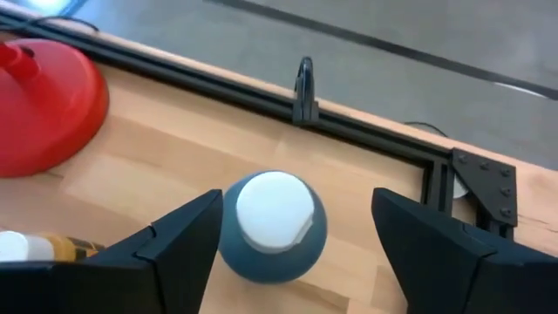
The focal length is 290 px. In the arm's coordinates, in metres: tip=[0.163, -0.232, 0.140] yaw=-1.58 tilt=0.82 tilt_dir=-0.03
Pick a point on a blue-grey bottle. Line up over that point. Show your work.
Blue-grey bottle: pixel (272, 228)
Where the gripper would land: (304, 202)
Gap right in the picture: about -0.012 m
Gap up in the picture: about -0.010 m
Picture right, in the arm's axes = (cos(yaw), sin(yaw)) = (cos(-1.58), sin(-1.58)) = (-0.009, -1.000)
Picture up, in the arm's axes = (-sin(yaw), cos(yaw)) = (1.000, -0.009)
Move = gap right * picture right + gap up * picture up = -0.012 * (-0.009, -1.000) + (-0.010) * (1.000, -0.009) = (-0.010, 0.012) m
New position = tip + move = (0.163, -0.232) + (-0.010, 0.012) = (0.153, -0.220) m
Distance to move = sqrt((-0.010)^2 + 0.012^2) = 0.016 m
Already lined up (within 0.02 m)? 0.016 < 0.02, so yes
